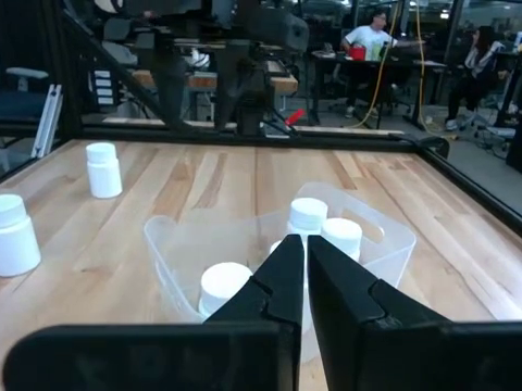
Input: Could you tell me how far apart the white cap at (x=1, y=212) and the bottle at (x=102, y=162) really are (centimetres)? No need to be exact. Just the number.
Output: 17
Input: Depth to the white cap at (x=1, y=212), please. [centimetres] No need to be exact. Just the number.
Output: 32
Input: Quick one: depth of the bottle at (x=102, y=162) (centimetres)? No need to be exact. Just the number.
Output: 48
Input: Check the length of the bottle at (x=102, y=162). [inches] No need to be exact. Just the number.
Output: 3
